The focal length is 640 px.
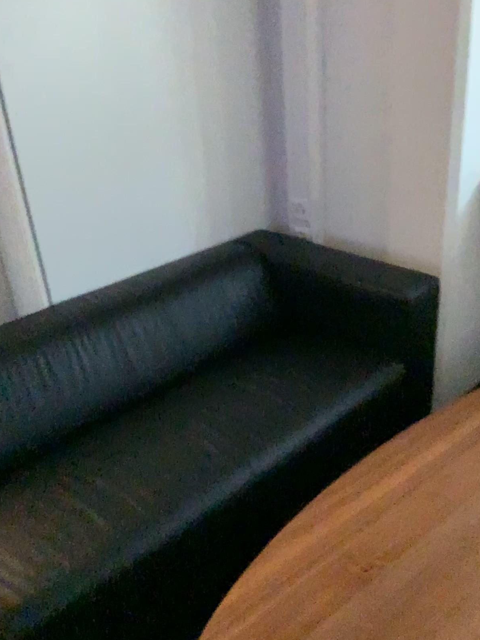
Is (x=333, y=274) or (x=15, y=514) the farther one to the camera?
(x=333, y=274)

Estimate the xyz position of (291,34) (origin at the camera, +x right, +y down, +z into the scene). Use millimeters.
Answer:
(190, -1052, 2370)

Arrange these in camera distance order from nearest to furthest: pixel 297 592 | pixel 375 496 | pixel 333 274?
pixel 297 592, pixel 375 496, pixel 333 274

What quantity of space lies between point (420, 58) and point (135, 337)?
49.3 inches

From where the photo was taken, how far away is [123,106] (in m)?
2.08

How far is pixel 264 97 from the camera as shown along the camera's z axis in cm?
249

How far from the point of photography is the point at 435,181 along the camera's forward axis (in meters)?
2.11

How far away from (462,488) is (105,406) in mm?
1053

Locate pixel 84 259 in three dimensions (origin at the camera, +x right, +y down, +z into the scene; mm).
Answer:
(-518, -200, 2158)

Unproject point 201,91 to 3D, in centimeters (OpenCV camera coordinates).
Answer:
(-14, -80, 227)

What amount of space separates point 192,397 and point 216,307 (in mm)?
377

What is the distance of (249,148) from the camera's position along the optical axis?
2512 millimetres

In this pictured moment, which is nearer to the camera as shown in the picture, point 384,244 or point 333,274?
point 333,274

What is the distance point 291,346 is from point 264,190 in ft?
2.46

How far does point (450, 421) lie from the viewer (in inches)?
70.9

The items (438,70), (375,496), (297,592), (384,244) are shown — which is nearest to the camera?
(297,592)

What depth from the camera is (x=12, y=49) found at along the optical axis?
1800 millimetres

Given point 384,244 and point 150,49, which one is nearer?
point 150,49

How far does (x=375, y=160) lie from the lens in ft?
7.55

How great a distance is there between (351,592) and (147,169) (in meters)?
1.50

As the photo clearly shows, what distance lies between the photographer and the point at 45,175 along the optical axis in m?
1.97

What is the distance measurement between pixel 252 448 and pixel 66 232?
0.93 meters

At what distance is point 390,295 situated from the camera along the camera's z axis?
2041 mm
